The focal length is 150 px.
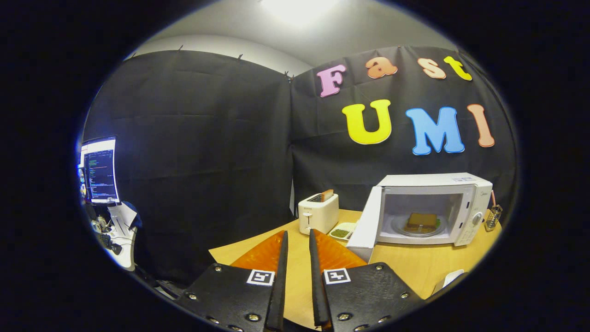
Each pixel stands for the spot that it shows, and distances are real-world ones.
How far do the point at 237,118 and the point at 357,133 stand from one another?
0.75m

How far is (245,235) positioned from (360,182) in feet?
2.67

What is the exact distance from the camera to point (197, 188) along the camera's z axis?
0.68 m

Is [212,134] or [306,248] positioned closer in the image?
[306,248]

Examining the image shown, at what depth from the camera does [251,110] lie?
90.7 cm

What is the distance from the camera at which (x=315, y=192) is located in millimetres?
1044

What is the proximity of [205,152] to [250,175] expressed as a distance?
326mm

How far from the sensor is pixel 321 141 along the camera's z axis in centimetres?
98.6

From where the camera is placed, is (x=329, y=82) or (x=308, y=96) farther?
(x=308, y=96)

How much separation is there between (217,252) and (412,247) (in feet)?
2.17

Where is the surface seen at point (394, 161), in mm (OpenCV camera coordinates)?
(512, -67, 698)

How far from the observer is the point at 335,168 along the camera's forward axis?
936 mm

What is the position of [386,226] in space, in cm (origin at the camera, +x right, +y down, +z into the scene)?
(32.5, 23.2, 45.8)

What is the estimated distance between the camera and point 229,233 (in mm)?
782

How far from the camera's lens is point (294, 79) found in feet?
3.72

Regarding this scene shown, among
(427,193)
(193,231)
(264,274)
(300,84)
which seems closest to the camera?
(264,274)

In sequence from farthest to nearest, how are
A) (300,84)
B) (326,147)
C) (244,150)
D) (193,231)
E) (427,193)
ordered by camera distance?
1. (300,84)
2. (326,147)
3. (244,150)
4. (193,231)
5. (427,193)

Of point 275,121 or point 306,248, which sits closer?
point 306,248

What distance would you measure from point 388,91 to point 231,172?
109.1cm

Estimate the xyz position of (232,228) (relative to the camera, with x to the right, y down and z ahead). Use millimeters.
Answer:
(-409, 400, 801)

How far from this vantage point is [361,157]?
825 millimetres

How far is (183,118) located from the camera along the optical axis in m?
0.60

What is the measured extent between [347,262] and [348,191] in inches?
33.71
